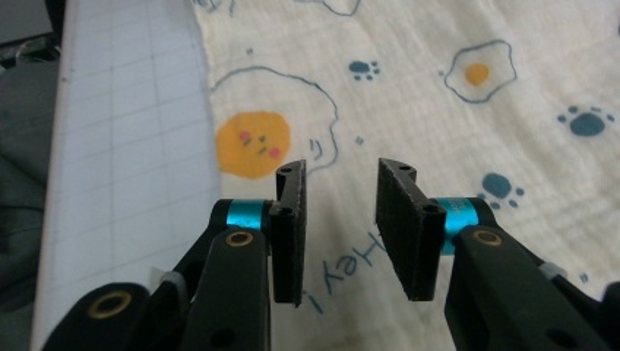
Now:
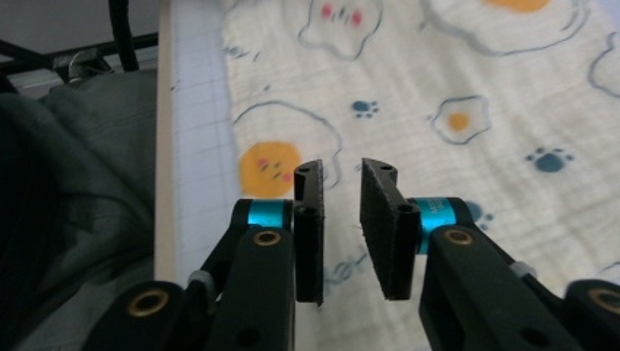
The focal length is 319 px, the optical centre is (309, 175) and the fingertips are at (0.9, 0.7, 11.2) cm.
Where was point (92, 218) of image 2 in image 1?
[7, 234]
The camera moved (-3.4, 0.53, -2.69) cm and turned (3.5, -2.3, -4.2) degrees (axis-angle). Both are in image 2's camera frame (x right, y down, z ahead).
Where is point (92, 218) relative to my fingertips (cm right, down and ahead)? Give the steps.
In image 1: (7, 234)
Lens distortion: small
Corrected for the turn = (7, 234) rotated by (-3.5, 2.3, 4.2) degrees = (23, 230)
Disparity in x = 23 - 92 = -69 px
Pixels from centre = 23 - 309 = -286 px
Depth = (focal length * move right - pixels from centre * move ahead) / disparity = (319 * (-3.4) - (-286) * (-2.69)) / (-69) = (-1084.6 - 769.34) / (-69) = -1853.94 / (-69) = 26.9 cm
Right of the camera: about -18.5 cm
Down from the camera: about 3.7 cm
From the fingertips = (right, down, depth) - fingertips = (-18.5, 3.7, 26.9) - (0.9, 0.7, 11.2) = (-19.4, 3.0, 15.7) cm
Would closing now pinch that exact spot? no
